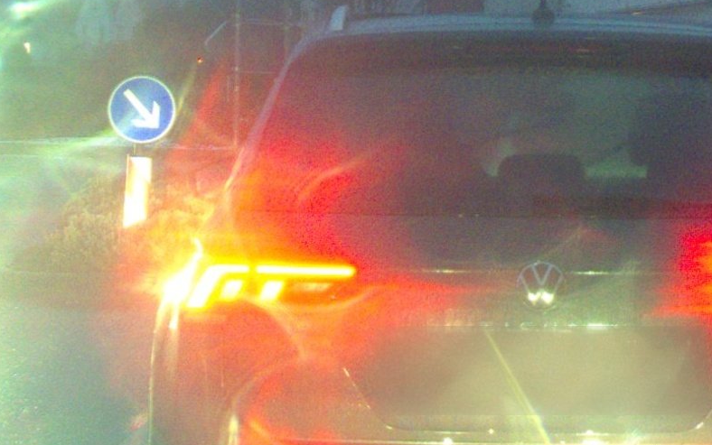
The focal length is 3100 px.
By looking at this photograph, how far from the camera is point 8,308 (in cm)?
1798

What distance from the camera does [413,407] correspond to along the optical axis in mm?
6528

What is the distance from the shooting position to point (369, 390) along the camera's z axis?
21.4 ft

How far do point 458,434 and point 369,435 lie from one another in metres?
0.19

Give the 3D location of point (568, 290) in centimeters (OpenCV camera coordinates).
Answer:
(45, 14, 649)

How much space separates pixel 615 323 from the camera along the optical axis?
649 centimetres

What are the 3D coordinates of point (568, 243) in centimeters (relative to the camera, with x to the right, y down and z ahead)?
(45, 4, 648)

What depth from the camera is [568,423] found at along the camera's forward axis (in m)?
6.48

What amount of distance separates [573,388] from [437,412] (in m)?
0.29

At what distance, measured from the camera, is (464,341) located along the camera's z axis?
21.5ft

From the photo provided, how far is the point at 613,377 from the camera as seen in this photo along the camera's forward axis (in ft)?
21.3

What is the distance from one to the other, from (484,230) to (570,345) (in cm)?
30

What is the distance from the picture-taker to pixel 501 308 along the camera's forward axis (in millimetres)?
6489

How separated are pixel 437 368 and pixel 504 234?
0.31 metres

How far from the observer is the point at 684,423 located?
647 cm

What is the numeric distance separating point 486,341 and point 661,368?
1.23 ft

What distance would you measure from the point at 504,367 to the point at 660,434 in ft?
1.15

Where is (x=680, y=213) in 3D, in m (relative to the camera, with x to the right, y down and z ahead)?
(0.68, -0.02, 6.48)
